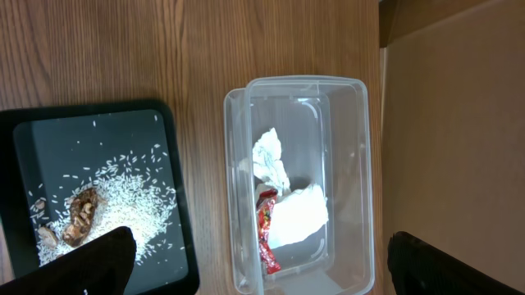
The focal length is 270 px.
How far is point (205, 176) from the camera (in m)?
0.398
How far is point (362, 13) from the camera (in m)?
0.513
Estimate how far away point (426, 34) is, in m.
0.496
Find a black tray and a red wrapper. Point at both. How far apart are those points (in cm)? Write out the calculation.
Black tray: at (41, 136), depth: about 31.4 cm
Red wrapper: at (268, 196), depth: about 37.8 cm
Difference in the image plane: about 28.4 cm
Depth difference = 37.8 - 31.4 = 6.4 cm
Total distance = sqrt(difference in the image plane^2 + depth difference^2) = sqrt(28.4^2 + 6.4^2) = 29.1 cm
